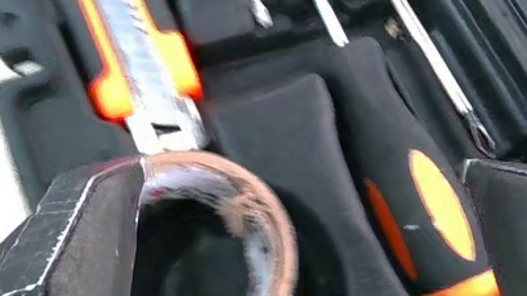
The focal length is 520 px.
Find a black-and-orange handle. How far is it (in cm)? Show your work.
Pixel: (418, 201)
Opposite edges: (367, 200), (446, 162)
Apparent span = √((446 - 367)² + (200 - 162)²) = 88 px
Actual span ≈ 2.4 cm
Distance = focal length × actual span / apparent span = 520 × 2.4 / 88 = 14.2 cm
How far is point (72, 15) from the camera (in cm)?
14.9
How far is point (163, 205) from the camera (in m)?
0.132
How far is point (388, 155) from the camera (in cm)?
14.1
